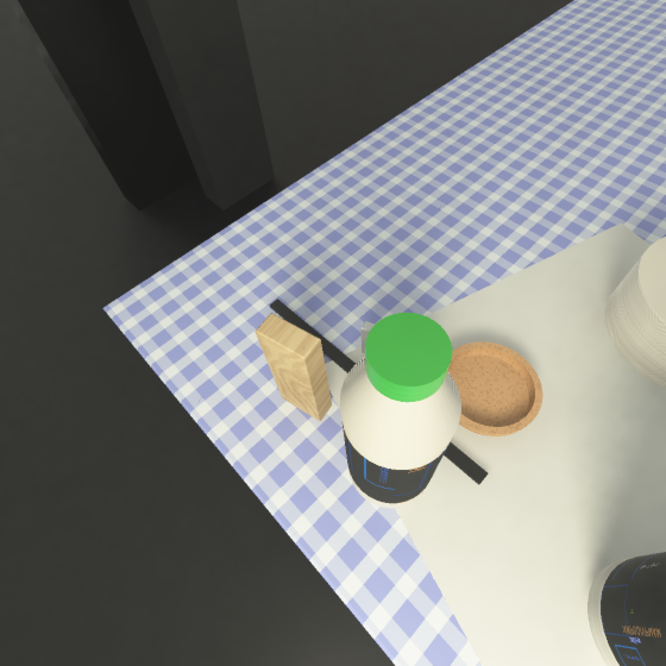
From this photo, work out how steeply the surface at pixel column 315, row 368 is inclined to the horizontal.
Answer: 90°
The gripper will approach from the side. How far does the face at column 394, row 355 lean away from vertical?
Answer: 90°
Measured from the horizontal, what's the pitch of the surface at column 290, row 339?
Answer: 0°
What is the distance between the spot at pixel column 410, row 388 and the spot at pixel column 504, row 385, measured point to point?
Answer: 180 mm
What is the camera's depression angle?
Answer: 57°
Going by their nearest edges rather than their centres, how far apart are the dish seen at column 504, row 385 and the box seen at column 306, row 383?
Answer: 73 mm
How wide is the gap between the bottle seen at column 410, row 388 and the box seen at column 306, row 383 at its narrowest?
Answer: 28 mm
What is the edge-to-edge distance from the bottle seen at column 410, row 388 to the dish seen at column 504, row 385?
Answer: 25 mm
